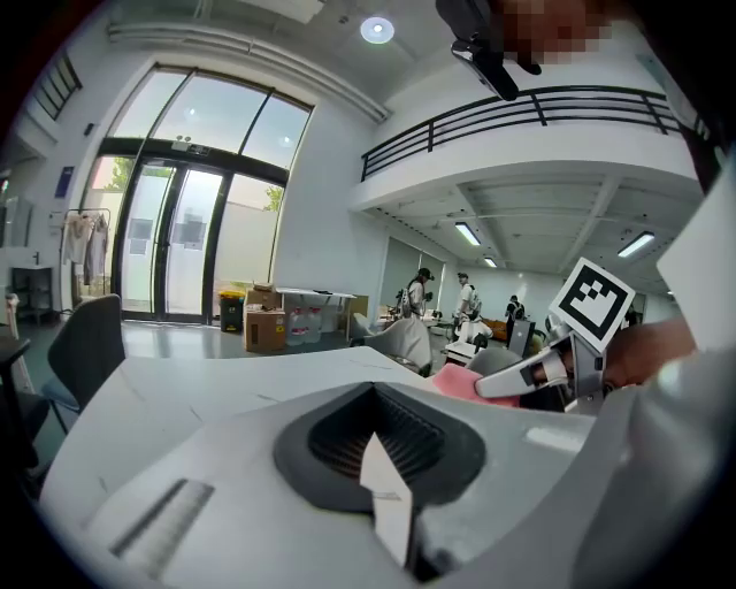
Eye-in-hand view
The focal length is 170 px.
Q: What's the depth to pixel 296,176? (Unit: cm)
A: 228 cm
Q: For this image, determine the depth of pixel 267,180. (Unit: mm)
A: 2169 mm
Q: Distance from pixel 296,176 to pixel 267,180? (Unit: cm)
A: 45 cm
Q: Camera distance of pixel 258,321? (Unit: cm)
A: 174 cm
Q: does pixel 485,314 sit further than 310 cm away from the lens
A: yes
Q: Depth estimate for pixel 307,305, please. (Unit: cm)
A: 240 cm
